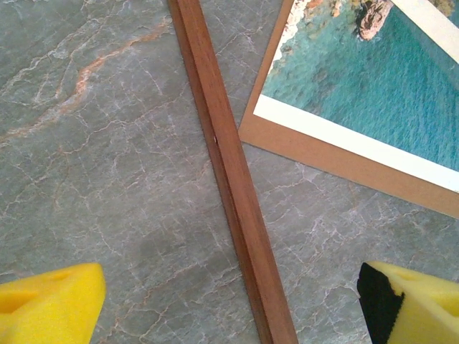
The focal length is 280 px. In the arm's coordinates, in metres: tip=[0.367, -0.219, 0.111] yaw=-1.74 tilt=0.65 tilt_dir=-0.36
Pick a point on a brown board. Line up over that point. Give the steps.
Brown board: pixel (323, 153)
Going straight down, the gripper lands at: (211, 251)
Gap right in the picture ~ 0.082 m
Gap up in the picture ~ 0.068 m
Picture right, in the arm's axes = (cos(yaw), sin(yaw)) = (cos(-1.74), sin(-1.74)) = (-0.168, -0.986)
Picture up, in the arm's axes = (-sin(yaw), cos(yaw)) = (0.986, -0.168)
Move = gap right * picture right + gap up * picture up = 0.082 * (-0.168, -0.986) + 0.068 * (0.986, -0.168) = (0.053, -0.092) m
New position = tip + move = (0.367, -0.219) + (0.053, -0.092) = (0.420, -0.311) m
Distance to move = sqrt(0.053**2 + (-0.092)**2) = 0.106 m
Lined up already (within 0.02 m)? 0.106 >= 0.02, so no
